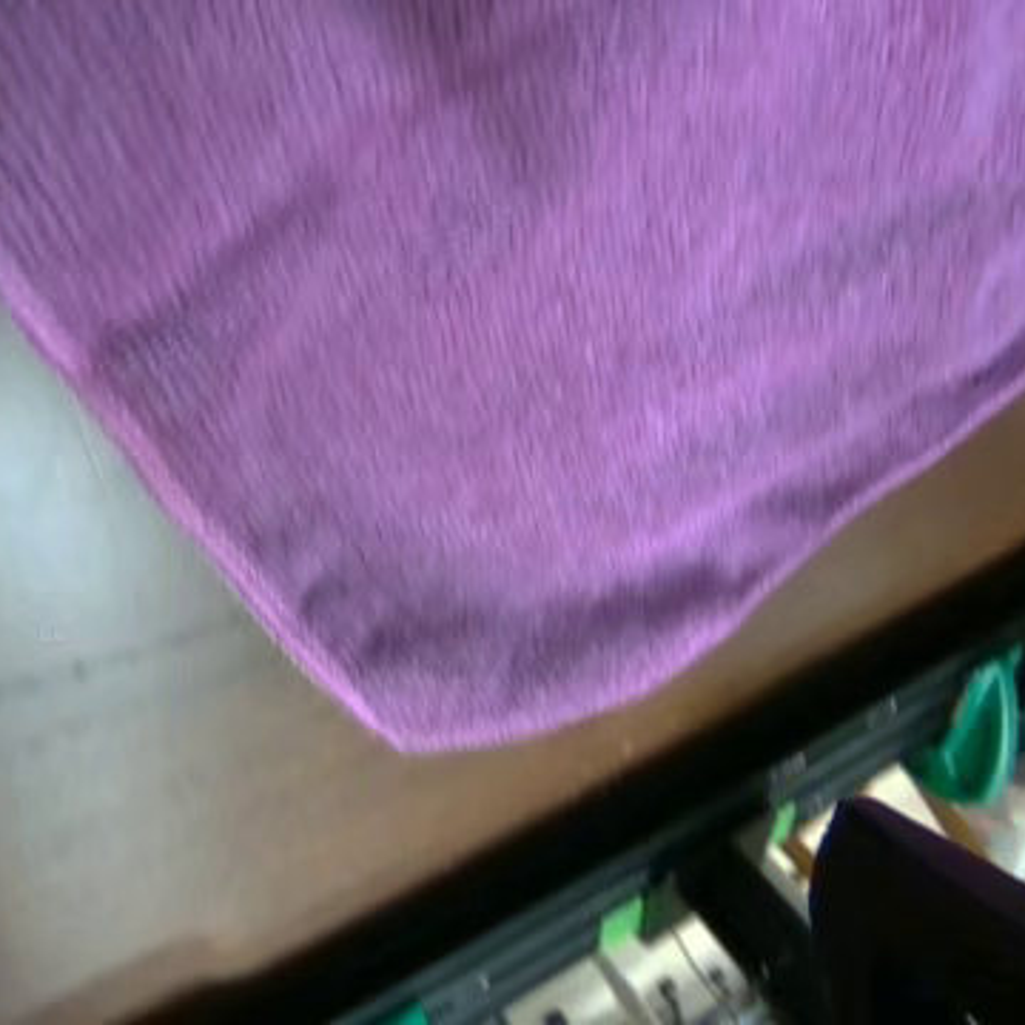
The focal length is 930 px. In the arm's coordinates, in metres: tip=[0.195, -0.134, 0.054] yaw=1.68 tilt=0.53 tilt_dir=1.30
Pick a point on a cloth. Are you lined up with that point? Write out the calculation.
Cloth: at (519, 288)
Going straight down, the gripper lands at: (186, 532)
Offset right in the image ≈ 0.060 m
Offset up in the image ≈ 0.024 m
Image right, in the arm's axes = (cos(yaw), sin(yaw)) = (cos(1.68), sin(1.68)) = (-0.109, 0.994)
Image up, in the arm's axes = (-sin(yaw), cos(yaw)) = (-0.994, -0.109)
Move = offset right * image right + offset up * image up = 0.060 * (-0.109, 0.994) + 0.024 * (-0.994, -0.109) = (-0.030, 0.057) m
Target = tip + move = (0.195, -0.134) + (-0.030, 0.057) = (0.165, -0.077) m
Distance to move = sqrt((-0.030)^2 + 0.057^2) = 0.064 m
Lined up (within 0.02 m)? 0.064 >= 0.02, so no
